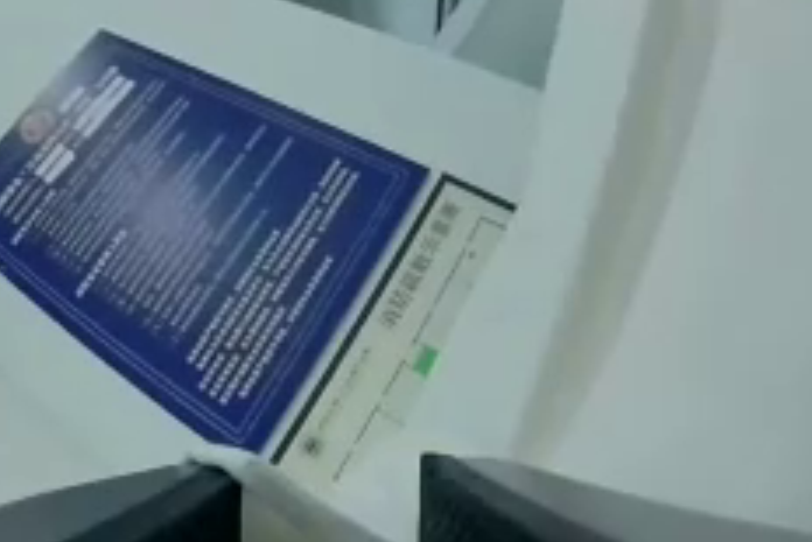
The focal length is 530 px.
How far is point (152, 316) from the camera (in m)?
0.45
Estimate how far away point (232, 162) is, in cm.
50.9
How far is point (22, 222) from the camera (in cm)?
50.7
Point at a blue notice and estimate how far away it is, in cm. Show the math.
Pixel: (190, 232)
Edges: (92, 347), (264, 101)
Span in the image = √((264 - 92)² + (347 - 101)²) = 300 px
True span ≈ 29.0 cm
Depth = focal length · true span / span in the image = 530 · 29.0 / 300 = 51.2 cm
